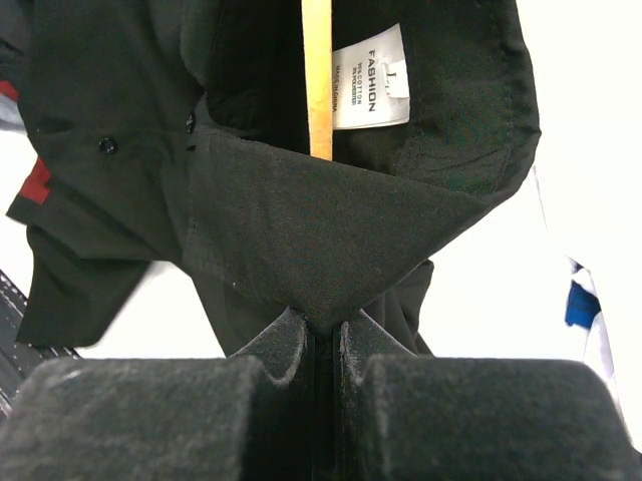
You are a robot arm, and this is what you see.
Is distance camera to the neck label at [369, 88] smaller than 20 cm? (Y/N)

Y

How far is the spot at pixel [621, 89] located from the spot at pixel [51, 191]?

56.6 cm

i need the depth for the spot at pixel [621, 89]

40.1 cm

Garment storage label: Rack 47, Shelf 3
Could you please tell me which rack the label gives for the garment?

Rack 47

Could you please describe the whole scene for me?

A dark gripper is at the bottom of the view, closed on the fabric of a black garment above a white surface. The garment has small dark buttons and a white label, and a flat yellow-orange bar reaches down into its opening. Bits of red show at the left edge, and there is a small blue patch on the right.

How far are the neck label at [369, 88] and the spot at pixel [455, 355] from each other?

27.3 cm

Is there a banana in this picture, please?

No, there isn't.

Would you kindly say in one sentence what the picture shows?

It shows a dark gripper pinching a black buttoned garment over a white surface, with a yellow-orange bar poking into the garment's opening.

